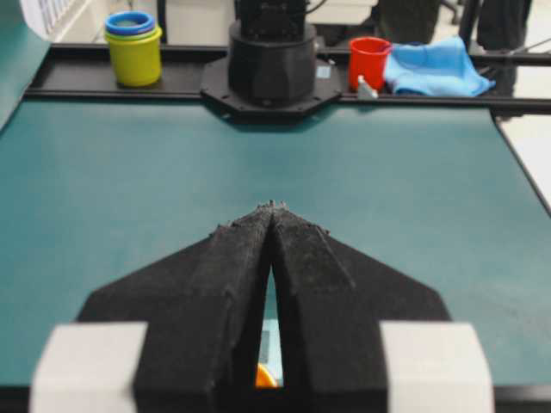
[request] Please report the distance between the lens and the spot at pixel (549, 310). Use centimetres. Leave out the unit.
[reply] 48.7
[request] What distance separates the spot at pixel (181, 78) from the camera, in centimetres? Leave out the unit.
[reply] 87.3
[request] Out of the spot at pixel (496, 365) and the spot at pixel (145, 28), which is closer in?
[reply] spot at pixel (496, 365)
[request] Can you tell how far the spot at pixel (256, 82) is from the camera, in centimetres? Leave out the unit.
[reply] 73.6
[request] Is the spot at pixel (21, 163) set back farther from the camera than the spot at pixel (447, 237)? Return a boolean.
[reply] true
